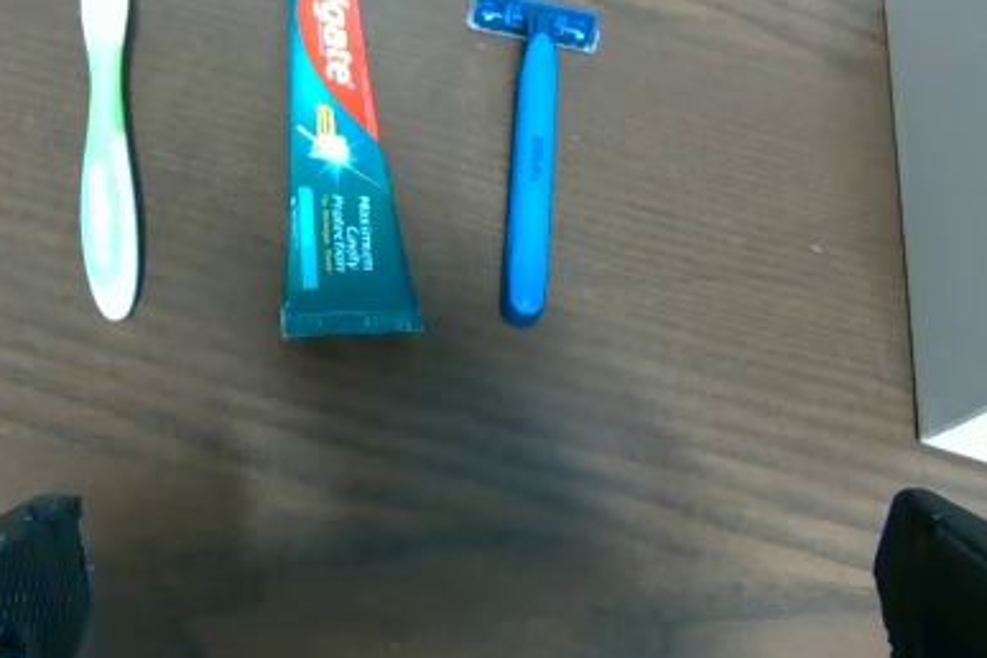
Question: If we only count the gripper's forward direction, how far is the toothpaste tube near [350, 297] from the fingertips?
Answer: Around 4.2 in to go.

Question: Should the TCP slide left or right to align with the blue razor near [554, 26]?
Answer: It's right for the blue razor near [554, 26].

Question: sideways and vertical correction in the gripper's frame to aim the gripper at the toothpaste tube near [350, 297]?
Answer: Shift 1.1 in to the left and 1.1 in down.

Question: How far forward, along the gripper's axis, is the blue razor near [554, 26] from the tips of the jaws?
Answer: 7.9 in from the fingertips.

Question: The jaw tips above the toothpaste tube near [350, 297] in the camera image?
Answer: No.

